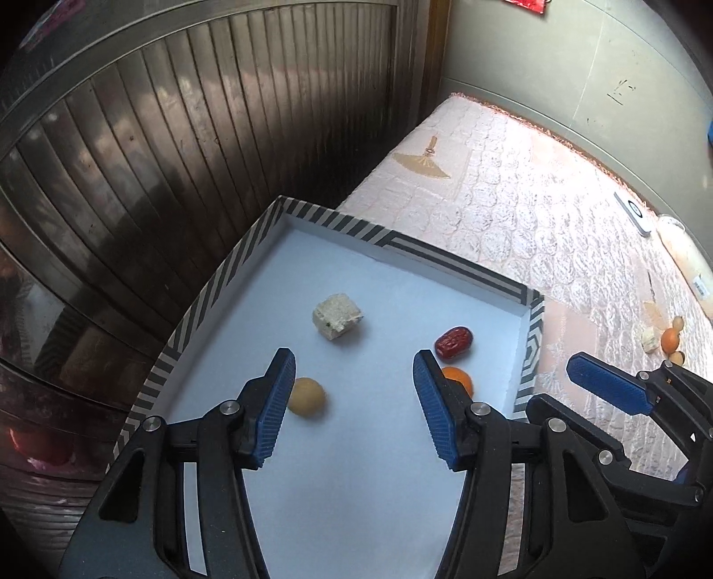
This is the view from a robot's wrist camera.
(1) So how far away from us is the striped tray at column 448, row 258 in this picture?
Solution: Approx. 18.7 cm.
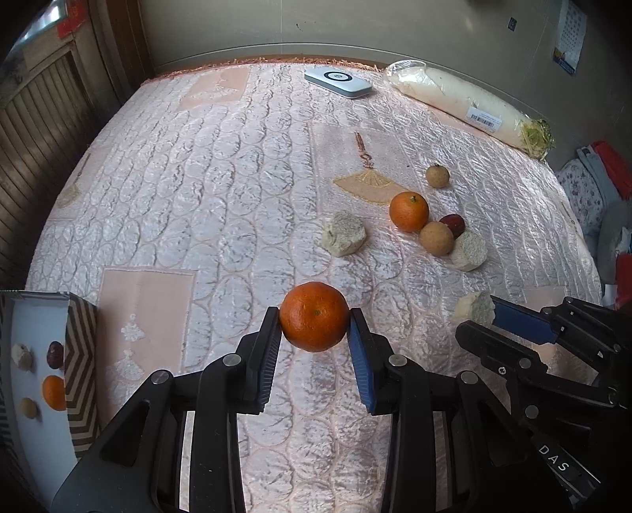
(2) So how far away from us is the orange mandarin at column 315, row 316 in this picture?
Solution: Approx. 10.5 cm.
